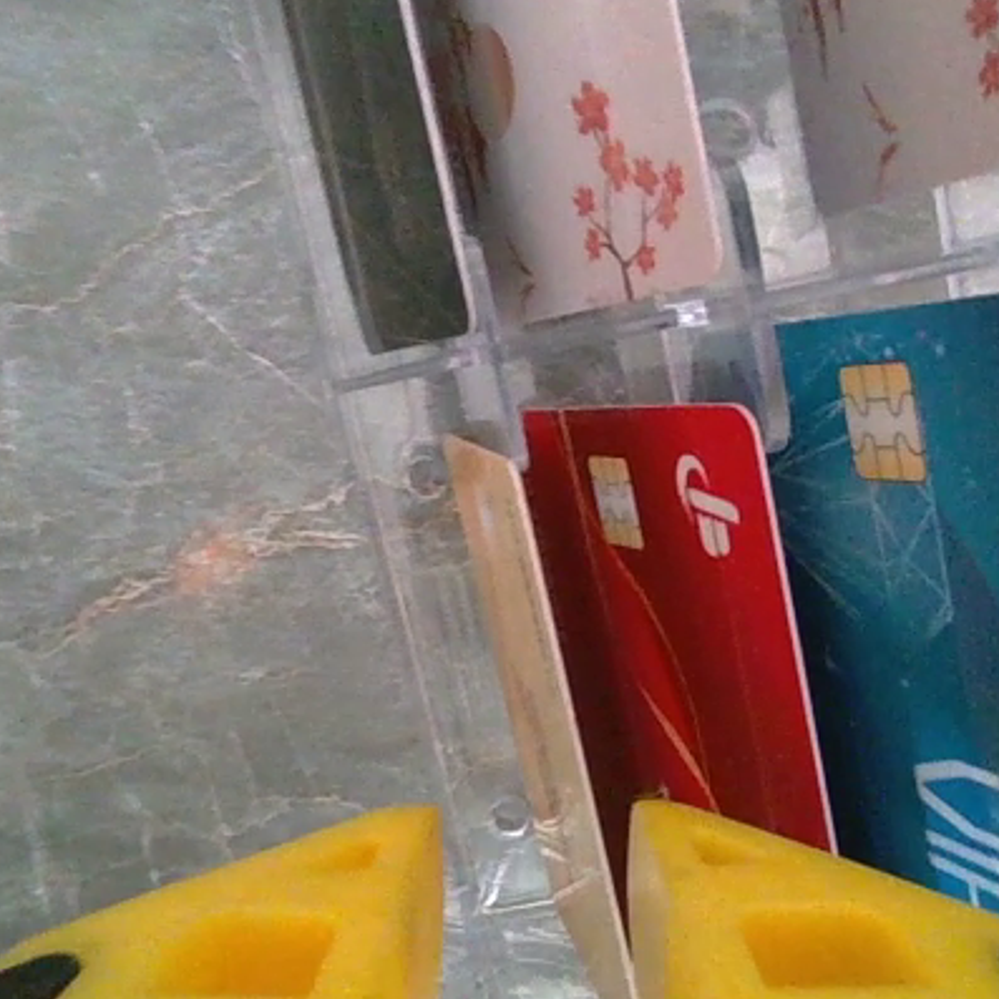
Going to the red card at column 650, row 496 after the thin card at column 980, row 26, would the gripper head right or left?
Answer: left
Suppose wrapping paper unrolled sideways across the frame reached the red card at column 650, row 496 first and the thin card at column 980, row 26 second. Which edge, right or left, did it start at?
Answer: left
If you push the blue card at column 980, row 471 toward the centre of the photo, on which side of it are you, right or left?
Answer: right
